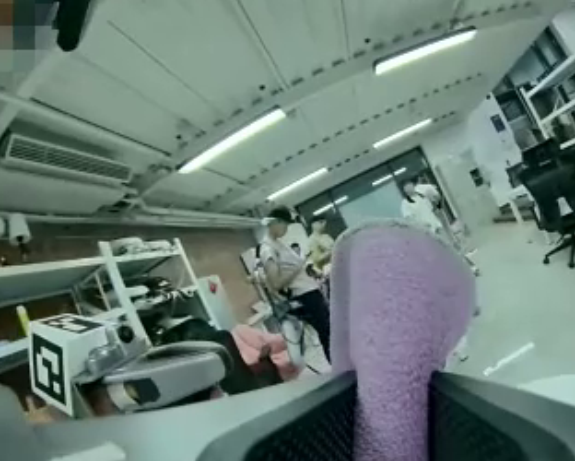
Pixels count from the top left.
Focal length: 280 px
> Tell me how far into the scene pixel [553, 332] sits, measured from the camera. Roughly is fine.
115 centimeters.
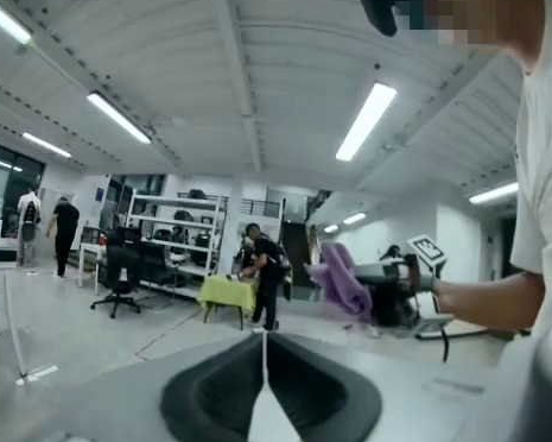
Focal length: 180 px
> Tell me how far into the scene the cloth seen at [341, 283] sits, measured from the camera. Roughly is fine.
25 centimeters.
